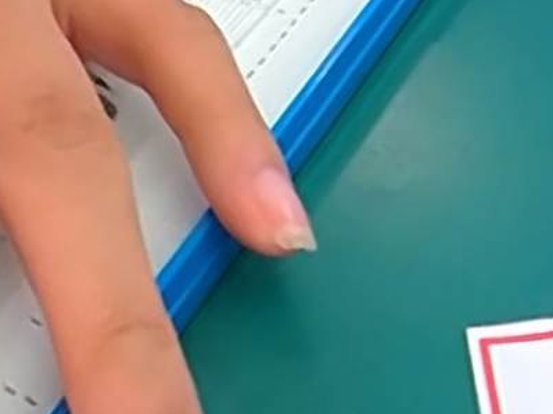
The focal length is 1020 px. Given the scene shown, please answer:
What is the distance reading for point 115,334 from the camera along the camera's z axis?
0.116m

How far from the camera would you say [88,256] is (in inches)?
4.66

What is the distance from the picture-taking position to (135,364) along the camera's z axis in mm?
115

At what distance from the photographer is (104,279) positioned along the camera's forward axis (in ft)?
0.385

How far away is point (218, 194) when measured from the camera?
138mm

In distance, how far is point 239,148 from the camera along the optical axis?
0.138m

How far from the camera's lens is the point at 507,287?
0.142 metres

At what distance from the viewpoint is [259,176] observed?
13.5cm
